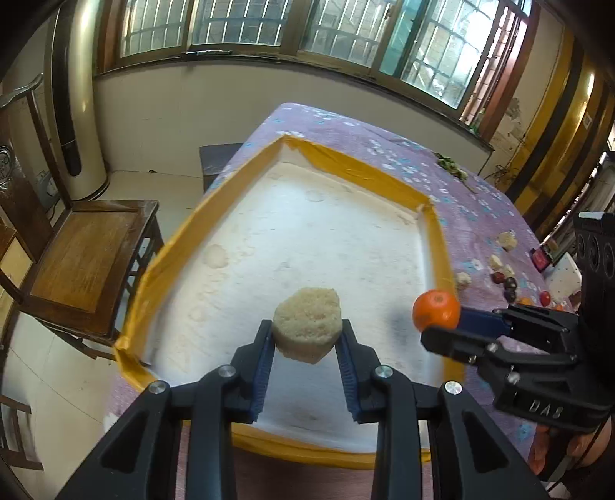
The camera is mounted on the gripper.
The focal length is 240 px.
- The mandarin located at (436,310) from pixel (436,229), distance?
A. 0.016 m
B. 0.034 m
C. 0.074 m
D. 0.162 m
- D
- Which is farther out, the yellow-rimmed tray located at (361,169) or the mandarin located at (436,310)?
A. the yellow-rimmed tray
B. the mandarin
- A
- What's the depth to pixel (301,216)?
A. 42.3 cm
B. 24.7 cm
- B
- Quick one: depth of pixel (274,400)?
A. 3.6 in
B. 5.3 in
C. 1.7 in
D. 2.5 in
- B
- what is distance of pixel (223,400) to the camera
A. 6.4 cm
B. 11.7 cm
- A
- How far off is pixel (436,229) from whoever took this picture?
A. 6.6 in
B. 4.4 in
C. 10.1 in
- C
